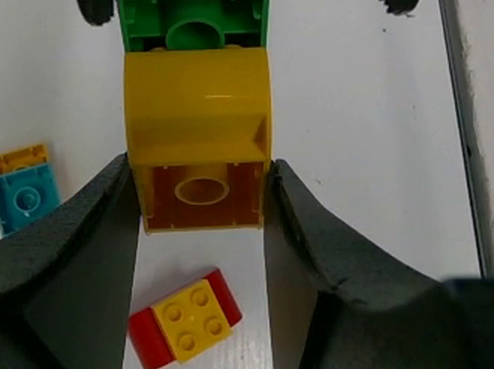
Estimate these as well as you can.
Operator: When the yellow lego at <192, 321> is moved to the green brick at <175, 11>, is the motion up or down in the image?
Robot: Up
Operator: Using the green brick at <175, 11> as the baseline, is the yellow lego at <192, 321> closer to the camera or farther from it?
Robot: Farther
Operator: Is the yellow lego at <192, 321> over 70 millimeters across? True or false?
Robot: False
